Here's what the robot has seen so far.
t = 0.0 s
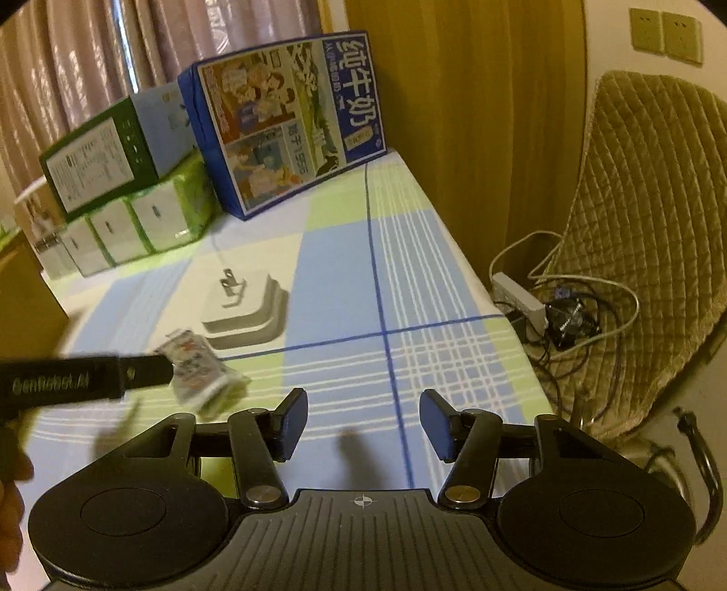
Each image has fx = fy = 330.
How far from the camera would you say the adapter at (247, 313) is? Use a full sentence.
The adapter at (247, 313) is at a depth of 247 millimeters.
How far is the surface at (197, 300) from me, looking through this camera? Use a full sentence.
The distance between the lens and the surface at (197, 300) is 319 millimeters.
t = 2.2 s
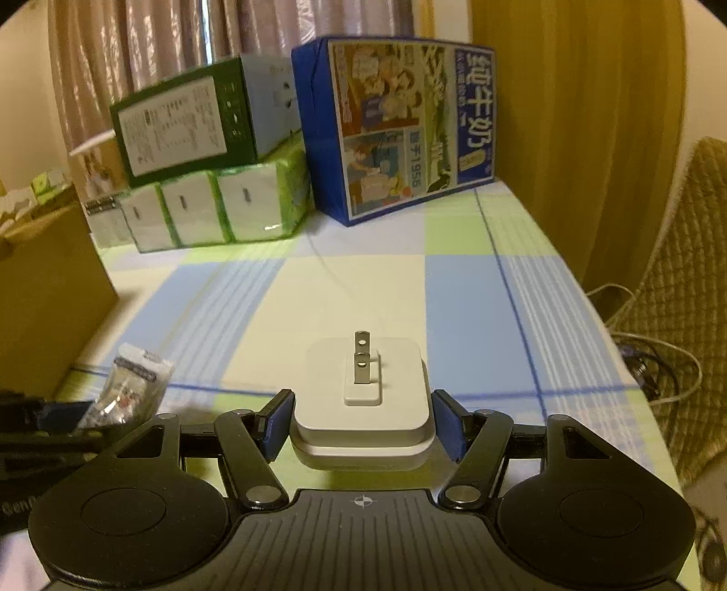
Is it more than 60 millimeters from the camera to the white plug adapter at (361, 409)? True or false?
true
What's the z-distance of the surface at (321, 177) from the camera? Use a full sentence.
The photo places the surface at (321, 177) at a depth of 398 millimeters.
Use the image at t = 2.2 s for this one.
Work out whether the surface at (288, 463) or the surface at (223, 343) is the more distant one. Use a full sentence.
Comparing the surface at (223, 343) and the surface at (288, 463), the more distant object is the surface at (223, 343).
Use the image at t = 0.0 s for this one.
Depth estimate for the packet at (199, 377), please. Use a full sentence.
From the lens, the packet at (199, 377) is about 219 millimeters away.
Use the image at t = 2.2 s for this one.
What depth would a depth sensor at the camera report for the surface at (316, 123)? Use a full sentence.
The distance from the camera to the surface at (316, 123) comes out to 350 millimeters.
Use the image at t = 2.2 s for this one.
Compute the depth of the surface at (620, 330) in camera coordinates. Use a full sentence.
Measured from the camera, the surface at (620, 330) is 621 millimeters away.
